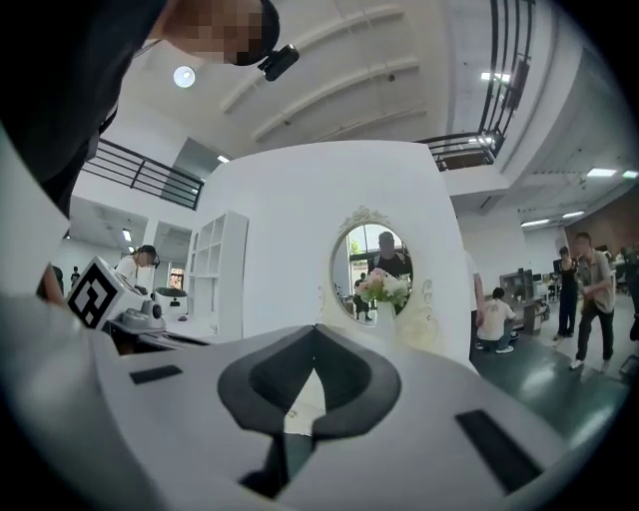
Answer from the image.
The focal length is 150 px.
### In terms of distance from the camera, does the point at (324, 159) exceed the point at (230, 253)? Write 1 for yes and 0 for no.
0

### How far is the point at (332, 192) from where the picture was taken?
3.2 feet.

### Work out how far the point at (236, 155) is from the camera's viewpoint.
13.4 feet.

### Judging from the image, how far is the point at (324, 159) from the point at (236, 155)?
15.7 feet.

### I want the one farther from the camera, the point at (289, 177) or the point at (243, 145).
The point at (243, 145).

